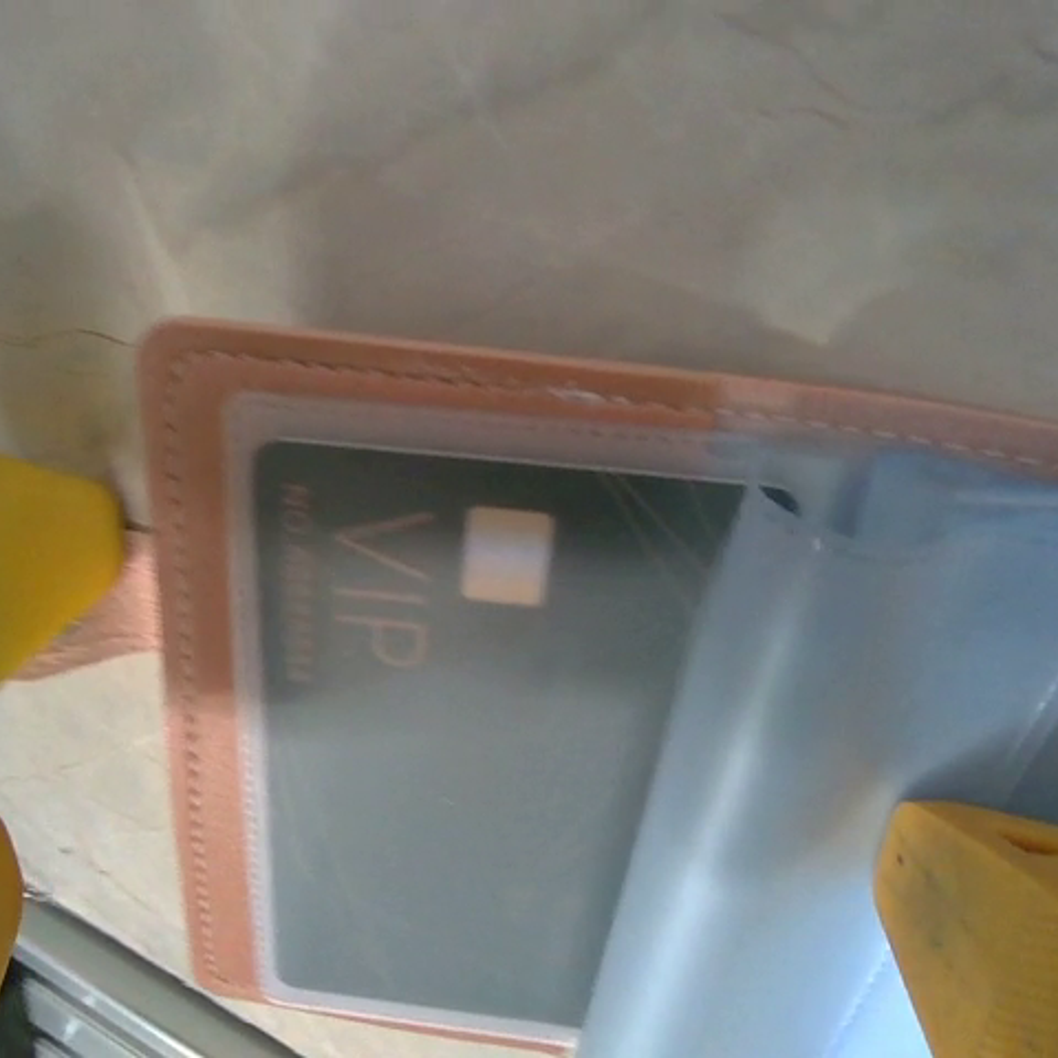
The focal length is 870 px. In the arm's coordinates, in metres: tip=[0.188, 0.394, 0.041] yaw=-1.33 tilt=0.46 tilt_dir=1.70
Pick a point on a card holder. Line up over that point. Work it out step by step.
Card holder: at (199, 728)
Where the gripper would land: (494, 782)
Offset right in the image ≈ -0.036 m
Offset up in the image ≈ 0.004 m
Image right, in the arm's axes = (cos(yaw), sin(yaw)) = (cos(-1.33), sin(-1.33)) = (0.238, -0.971)
Image up, in the arm's axes = (-sin(yaw), cos(yaw)) = (0.971, 0.238)
Move = offset right × image right + offset up × image up = -0.036 × (0.238, -0.971) + 0.004 × (0.971, 0.238) = (-0.005, 0.036) m
New position = tip + move = (0.188, 0.394) + (-0.005, 0.036) = (0.183, 0.430) m
Distance to move = √((-0.005)² + 0.036²) = 0.036 m
Lined up before moving (within 0.02 m)? 0.036 ≥ 0.02, so no
